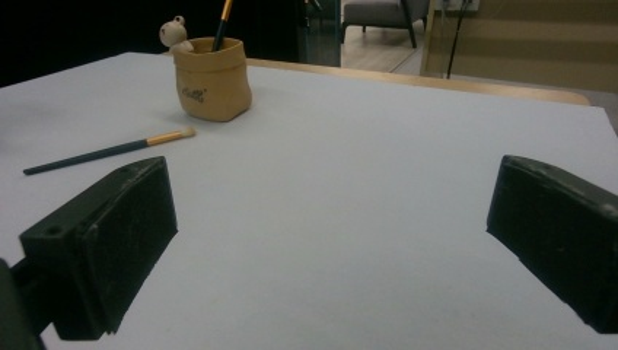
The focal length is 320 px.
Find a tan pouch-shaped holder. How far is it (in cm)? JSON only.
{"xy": [213, 89], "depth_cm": 33.7}
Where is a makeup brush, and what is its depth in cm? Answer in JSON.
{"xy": [131, 146], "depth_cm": 31.7}
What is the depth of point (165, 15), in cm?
140.2
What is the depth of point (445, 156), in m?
0.272
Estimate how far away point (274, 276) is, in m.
0.183
